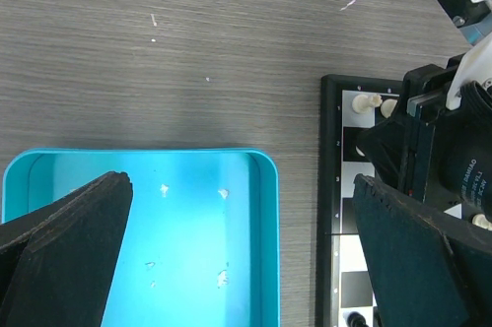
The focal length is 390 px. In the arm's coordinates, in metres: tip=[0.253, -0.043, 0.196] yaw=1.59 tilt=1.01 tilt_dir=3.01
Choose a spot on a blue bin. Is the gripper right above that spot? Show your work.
Blue bin: at (192, 303)
Where the gripper would land: (192, 181)
Error right in the image ≈ 0.002 m
Error up in the image ≈ -0.102 m
Image right, in the arm's axes = (cos(yaw), sin(yaw)) = (cos(1.59), sin(1.59)) = (-0.019, 1.000)
Image up, in the arm's axes = (-sin(yaw), cos(yaw)) = (-1.000, -0.019)
Move = error right × image right + error up × image up = 0.002 × (-0.019, 1.000) + (-0.102) × (-1.000, -0.019) = (0.102, 0.004) m
New position = tip + move = (0.253, -0.043) + (0.102, 0.004) = (0.355, -0.039) m
Length of the move = √(0.102² + 0.004²) = 0.102 m
Lined up (within 0.02 m)? 0.102 ≥ 0.02, so no
